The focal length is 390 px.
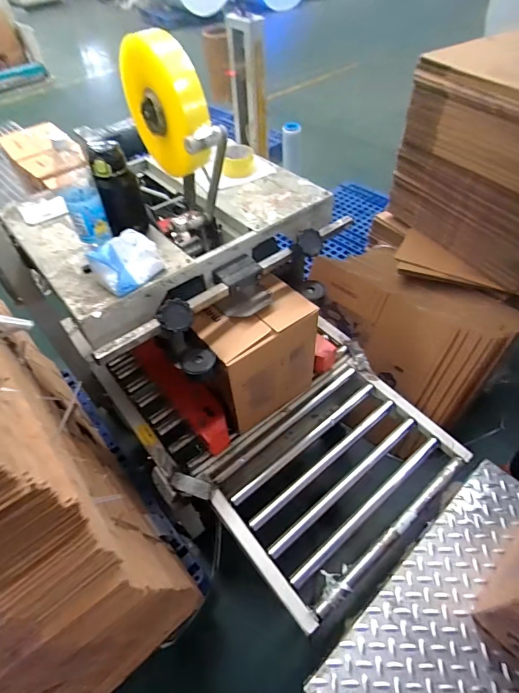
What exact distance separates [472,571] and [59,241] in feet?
3.918

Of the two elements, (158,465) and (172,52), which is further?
(158,465)

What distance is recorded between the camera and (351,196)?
95.80 inches

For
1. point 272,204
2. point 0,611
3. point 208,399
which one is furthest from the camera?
point 208,399

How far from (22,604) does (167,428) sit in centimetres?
60.7

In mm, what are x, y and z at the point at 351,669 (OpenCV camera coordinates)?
(182, 635, 774)

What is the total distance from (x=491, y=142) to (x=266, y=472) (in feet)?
3.470

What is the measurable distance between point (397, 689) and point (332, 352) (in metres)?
0.755

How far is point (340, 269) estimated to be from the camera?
1515 millimetres

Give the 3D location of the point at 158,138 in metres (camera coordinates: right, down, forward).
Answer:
(-0.205, -0.420, 0.796)

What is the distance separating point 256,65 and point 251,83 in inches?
1.59

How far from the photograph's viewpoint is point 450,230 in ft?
4.176

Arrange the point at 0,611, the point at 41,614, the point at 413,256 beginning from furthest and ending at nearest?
1. the point at 413,256
2. the point at 41,614
3. the point at 0,611

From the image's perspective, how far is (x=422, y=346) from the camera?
1.330 metres

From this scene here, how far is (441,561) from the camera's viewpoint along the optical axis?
89.7cm

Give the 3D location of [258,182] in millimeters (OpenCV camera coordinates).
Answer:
(-3, -430, 1035)

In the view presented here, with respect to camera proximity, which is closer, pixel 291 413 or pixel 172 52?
pixel 172 52

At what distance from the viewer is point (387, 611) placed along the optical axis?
2.703ft

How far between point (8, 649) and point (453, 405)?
4.472 feet

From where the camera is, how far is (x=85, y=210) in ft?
2.536

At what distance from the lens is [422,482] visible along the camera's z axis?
1.009 m

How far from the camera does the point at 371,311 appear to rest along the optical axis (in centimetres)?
144.2

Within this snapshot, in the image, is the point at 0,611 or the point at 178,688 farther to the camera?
the point at 178,688
